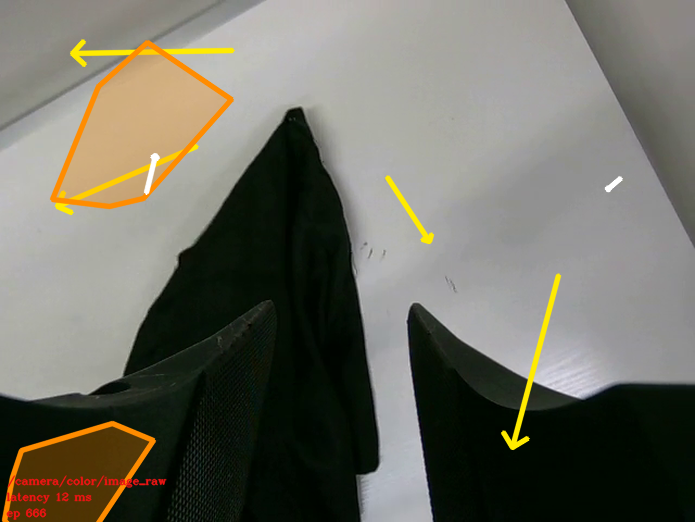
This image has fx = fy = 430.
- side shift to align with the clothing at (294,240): Left 58 mm
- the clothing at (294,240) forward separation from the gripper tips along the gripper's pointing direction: 207 mm
